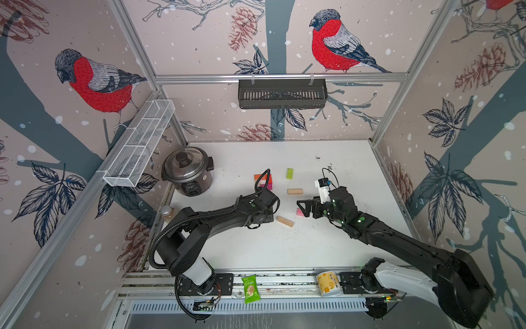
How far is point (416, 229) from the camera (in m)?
0.93
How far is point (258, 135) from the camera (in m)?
1.25
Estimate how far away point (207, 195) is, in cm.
99.5
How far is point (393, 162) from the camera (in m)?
1.09
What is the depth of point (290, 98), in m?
1.07
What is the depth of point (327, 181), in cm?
73.1
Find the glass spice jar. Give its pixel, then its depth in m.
(166, 210), 0.840 m
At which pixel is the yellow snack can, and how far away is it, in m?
(329, 284), 0.687 m
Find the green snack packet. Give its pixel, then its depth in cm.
(250, 282), 73.9 cm
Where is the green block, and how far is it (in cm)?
(289, 172), 109.0 cm
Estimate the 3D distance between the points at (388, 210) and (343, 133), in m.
0.51
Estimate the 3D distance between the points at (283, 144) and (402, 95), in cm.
67.6
